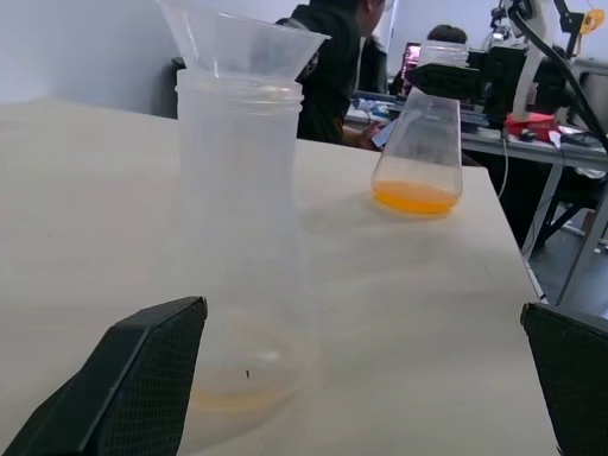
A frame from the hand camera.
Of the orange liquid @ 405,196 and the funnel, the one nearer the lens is the funnel.
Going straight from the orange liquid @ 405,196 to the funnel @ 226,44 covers 13.3 in.
